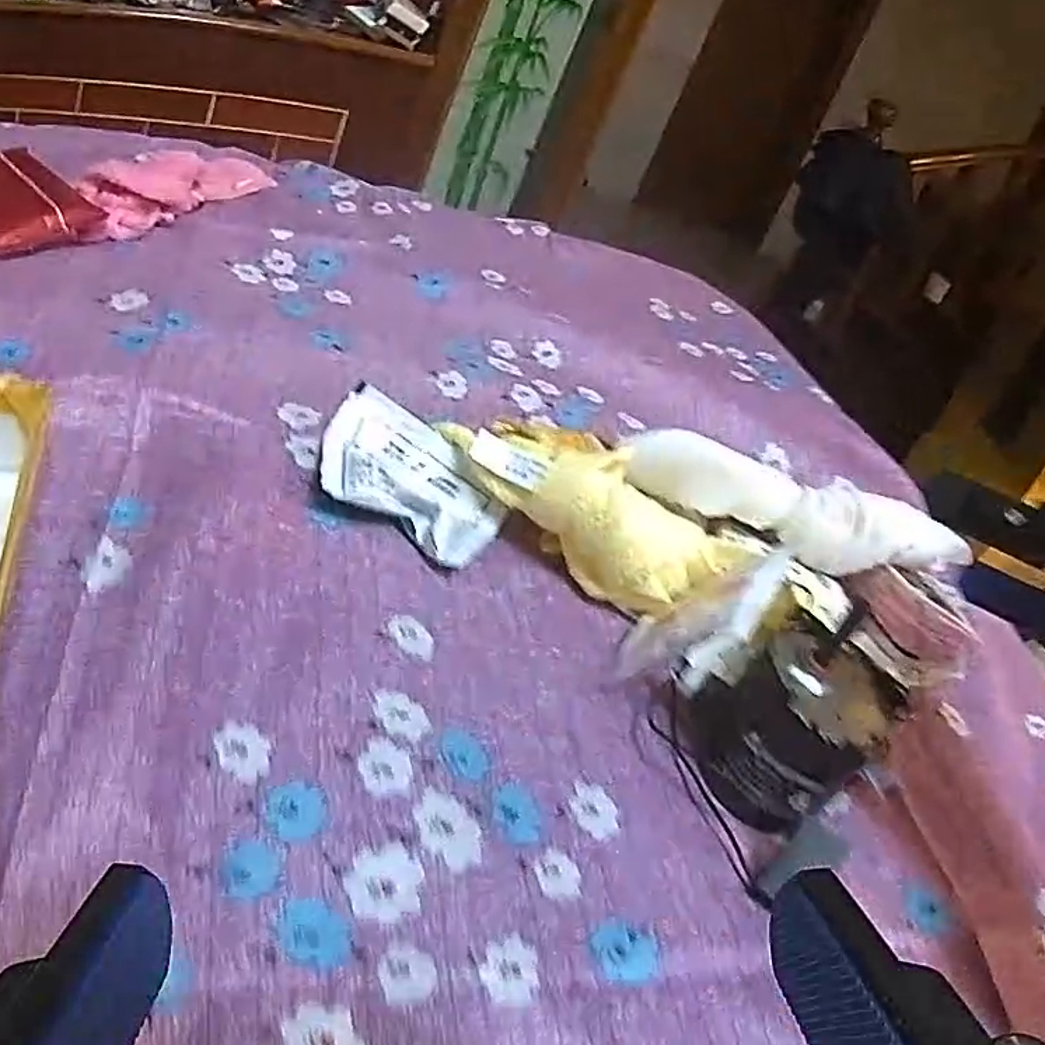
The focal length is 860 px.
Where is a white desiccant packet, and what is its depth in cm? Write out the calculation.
Location: (385, 464)
Opposite edges: (328, 425), (494, 535)
Apparent size = sqrt((494 - 328)^2 + (535 - 425)^2) = 199 px
Actual size: about 8.4 cm
Distance = focal length * actual size / apparent size = 860 * 8.4 / 199 = 36.3 cm
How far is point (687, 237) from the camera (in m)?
4.143
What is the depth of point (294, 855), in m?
0.234
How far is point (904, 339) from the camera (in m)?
2.826
